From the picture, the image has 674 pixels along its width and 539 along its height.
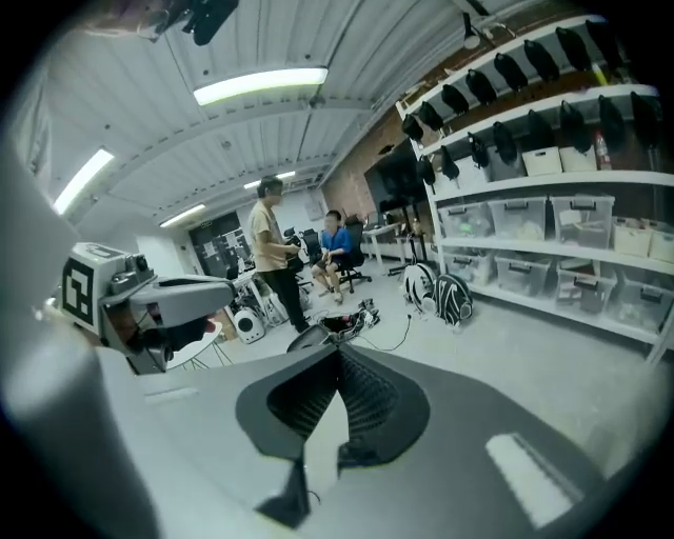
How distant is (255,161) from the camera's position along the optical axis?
272.5 centimetres

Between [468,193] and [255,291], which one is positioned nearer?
[468,193]

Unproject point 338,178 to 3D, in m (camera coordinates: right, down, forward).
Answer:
(0.011, -2.378, 3.911)

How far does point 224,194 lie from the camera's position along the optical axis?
343.6 centimetres

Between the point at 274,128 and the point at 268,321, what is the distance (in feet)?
9.729

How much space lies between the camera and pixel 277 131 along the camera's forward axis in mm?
2058

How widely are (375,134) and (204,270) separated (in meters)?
5.823

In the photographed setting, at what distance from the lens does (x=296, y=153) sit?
3.021 metres

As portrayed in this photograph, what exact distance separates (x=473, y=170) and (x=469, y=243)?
0.578 metres

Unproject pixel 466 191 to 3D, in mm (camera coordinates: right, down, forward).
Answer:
(953, -571, 928)

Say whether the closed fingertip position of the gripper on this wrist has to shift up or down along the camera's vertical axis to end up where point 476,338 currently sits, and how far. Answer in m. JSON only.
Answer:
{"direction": "down", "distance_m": 0.464}

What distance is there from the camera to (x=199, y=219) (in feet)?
12.265

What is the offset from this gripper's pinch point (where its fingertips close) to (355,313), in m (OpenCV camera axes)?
(0.189, 0.430, 1.526)

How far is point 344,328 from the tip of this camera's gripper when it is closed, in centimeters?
145.9

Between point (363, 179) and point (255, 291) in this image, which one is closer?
point (255, 291)

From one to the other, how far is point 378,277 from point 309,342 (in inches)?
60.76

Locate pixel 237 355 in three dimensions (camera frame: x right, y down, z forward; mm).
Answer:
(-1212, 1059, 1582)

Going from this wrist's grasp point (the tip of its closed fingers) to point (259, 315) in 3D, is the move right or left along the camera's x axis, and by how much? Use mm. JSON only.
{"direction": "left", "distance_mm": 1153}

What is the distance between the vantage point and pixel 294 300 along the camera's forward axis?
159.7cm

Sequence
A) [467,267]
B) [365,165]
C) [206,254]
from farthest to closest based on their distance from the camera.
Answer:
1. [206,254]
2. [365,165]
3. [467,267]

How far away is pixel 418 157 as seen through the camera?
113.6 centimetres

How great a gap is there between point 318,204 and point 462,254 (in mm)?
4414

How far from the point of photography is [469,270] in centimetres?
117.5

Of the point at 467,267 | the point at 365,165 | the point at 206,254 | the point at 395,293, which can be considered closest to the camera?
the point at 467,267

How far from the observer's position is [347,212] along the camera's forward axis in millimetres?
4218

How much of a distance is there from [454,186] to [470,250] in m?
0.562

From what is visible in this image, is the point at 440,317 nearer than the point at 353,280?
Yes
